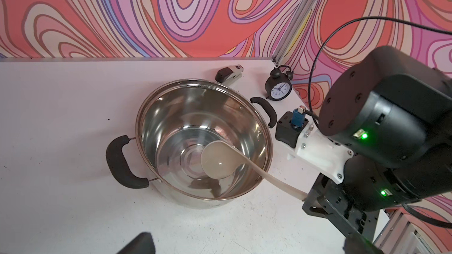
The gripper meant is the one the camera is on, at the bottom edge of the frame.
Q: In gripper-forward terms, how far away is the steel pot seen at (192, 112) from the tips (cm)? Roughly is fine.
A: 37cm from the fingertips.
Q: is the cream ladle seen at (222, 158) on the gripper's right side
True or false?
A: false
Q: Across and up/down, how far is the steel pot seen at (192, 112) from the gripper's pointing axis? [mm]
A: Shift 134mm to the left and 84mm down.
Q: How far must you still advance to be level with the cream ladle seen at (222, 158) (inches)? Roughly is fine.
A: 11in.
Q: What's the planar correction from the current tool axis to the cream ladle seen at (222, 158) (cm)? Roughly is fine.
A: Go 6cm to the left and 14cm down.
